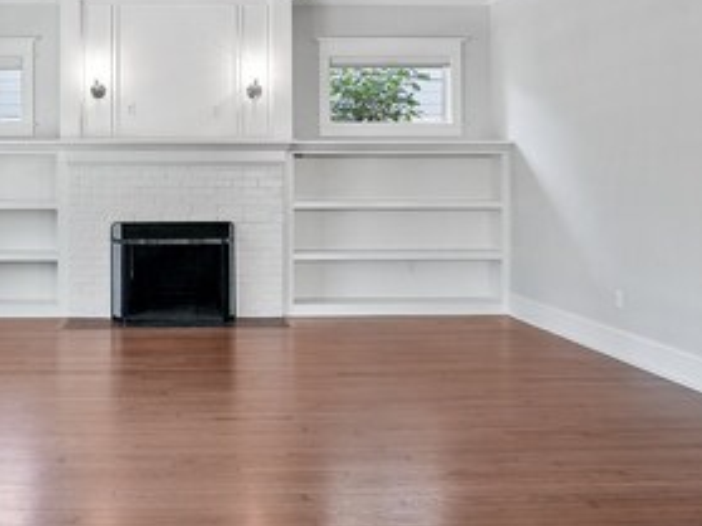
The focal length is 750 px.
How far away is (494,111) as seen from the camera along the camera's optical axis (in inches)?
267

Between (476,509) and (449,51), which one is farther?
(449,51)

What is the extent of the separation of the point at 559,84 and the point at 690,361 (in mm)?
2149

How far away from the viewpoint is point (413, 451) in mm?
3309

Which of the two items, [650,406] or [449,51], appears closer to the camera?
[650,406]

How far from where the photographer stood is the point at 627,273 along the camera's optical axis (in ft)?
16.9

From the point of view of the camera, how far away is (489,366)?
16.0 feet

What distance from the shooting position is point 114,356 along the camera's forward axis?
4.71m

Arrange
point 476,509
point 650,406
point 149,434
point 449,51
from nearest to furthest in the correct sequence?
1. point 476,509
2. point 149,434
3. point 650,406
4. point 449,51

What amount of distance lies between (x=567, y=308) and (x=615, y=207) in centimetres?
95

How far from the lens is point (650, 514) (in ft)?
9.37

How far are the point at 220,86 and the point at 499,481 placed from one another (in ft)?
13.0

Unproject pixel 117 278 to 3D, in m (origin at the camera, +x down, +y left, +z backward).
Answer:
(0.13, 1.88, -5.82)

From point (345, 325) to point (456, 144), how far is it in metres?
1.73

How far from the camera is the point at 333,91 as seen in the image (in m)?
6.54

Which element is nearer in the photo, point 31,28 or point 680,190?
point 680,190

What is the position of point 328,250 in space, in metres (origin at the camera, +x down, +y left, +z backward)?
(-0.12, 0.22, -6.54)

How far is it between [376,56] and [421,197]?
1283 millimetres

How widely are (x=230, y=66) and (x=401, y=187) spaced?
1.84 m

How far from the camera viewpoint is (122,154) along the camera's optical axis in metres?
5.76

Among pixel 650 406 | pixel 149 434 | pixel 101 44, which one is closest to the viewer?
pixel 149 434

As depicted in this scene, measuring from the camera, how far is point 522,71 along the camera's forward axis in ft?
20.6

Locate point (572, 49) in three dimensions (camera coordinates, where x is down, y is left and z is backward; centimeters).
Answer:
(-152, -149, -557)
